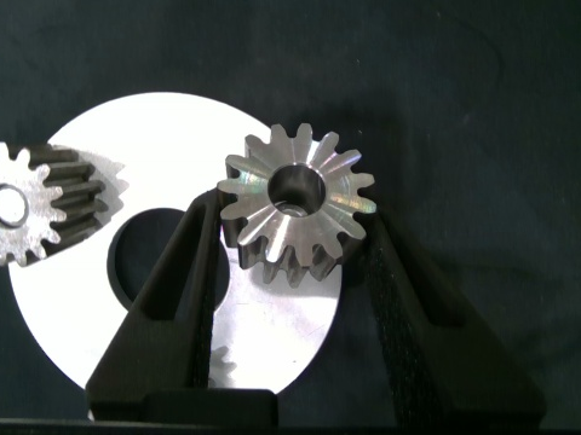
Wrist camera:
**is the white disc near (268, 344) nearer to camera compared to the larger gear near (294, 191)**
no

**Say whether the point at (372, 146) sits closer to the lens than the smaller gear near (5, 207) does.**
no

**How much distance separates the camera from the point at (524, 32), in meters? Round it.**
The camera is 0.15 meters from the point at (524, 32).

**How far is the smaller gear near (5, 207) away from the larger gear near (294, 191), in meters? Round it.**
Straight line: 0.10 meters.

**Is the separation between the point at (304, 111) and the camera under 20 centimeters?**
yes

